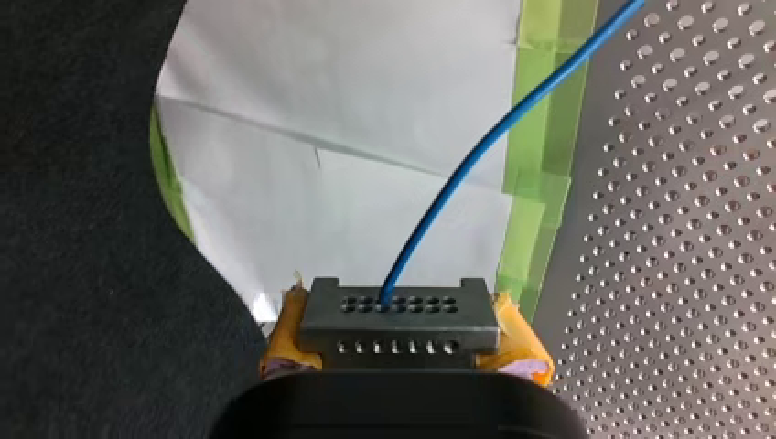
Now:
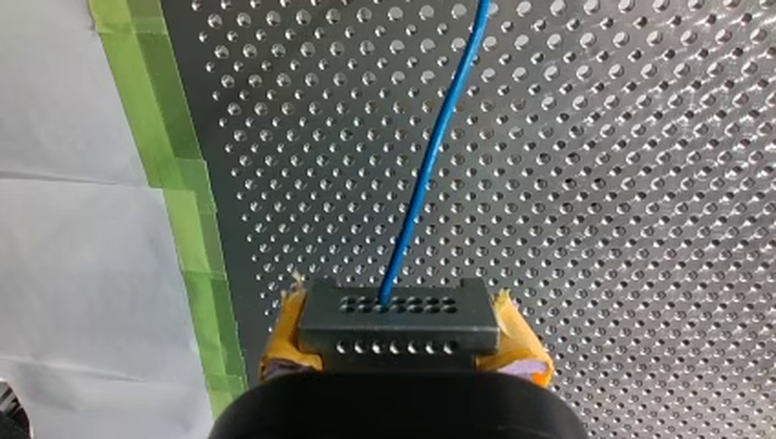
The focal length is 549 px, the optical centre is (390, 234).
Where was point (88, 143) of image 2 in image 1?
[460, 143]
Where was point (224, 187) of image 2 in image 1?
[578, 206]
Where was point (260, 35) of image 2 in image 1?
[689, 72]
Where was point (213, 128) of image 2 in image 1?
[594, 151]
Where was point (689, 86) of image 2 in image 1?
out of view
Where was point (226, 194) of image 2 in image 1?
[577, 213]
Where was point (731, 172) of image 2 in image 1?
out of view
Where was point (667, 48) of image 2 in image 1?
out of view
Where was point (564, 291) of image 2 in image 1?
out of view
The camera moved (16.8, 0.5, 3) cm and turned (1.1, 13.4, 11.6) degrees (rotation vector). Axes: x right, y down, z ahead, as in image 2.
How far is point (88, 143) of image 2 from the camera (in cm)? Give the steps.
Same point in image 1: (460, 143)
Lens distortion: small
With the camera's turn undone = (460, 143) rotated by (-1.1, -13.4, -11.6) degrees = (313, 154)
Disparity in x = 313 - 88 = 225 px
Pixels from centre = 313 - 390 = -77 px
Depth = (focal length * move right - pixels from centre * move ahead) / disparity = (549 * 16.8 - (-77) * 3) / 225 = (9223.2 - (-231)) / 225 = 9454.2 / 225 = 42.0 cm
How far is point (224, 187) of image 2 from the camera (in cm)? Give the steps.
Same point in image 1: (578, 206)
Lens distortion: small
With the camera's turn undone = (578, 206) rotated by (-1.1, -13.4, -11.6) degrees = (436, 195)
Disparity in x = 436 - 224 = 212 px
Pixels from centre = 436 - 390 = 46 px
Depth = (focal length * move right - pixels from centre * move ahead) / disparity = (549 * 16.8 - 46 * 3) / 212 = (9223.2 - 138) / 212 = 9085.2 / 212 = 42.9 cm
